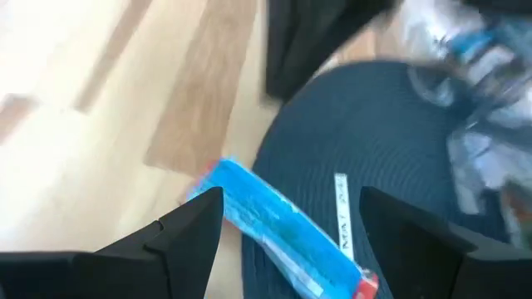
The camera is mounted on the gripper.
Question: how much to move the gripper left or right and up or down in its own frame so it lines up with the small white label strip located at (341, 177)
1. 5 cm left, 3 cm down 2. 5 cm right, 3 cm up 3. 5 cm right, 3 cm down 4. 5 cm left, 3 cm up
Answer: 3. 5 cm right, 3 cm down

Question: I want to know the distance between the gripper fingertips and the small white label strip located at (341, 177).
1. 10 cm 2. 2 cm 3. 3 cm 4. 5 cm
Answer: 1. 10 cm

